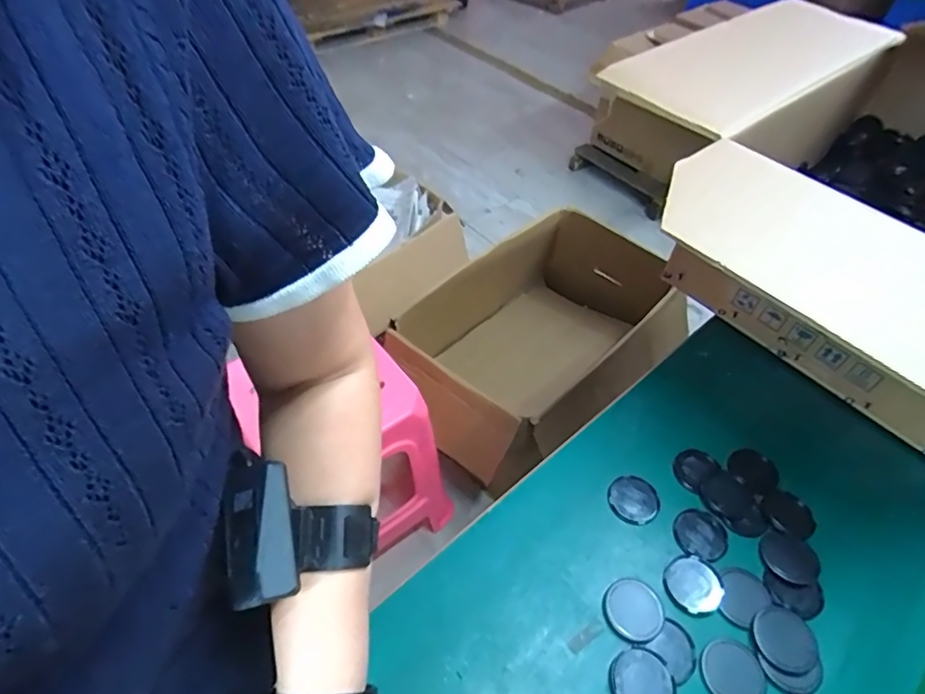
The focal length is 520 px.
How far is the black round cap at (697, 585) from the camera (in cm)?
48.2
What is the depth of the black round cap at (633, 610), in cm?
46.8
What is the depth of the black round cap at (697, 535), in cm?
51.7
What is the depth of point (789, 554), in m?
0.499
